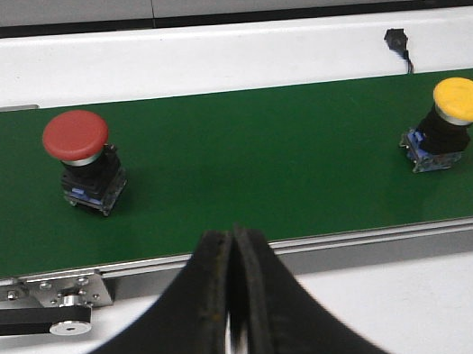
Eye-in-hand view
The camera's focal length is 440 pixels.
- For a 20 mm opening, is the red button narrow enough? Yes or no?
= No.
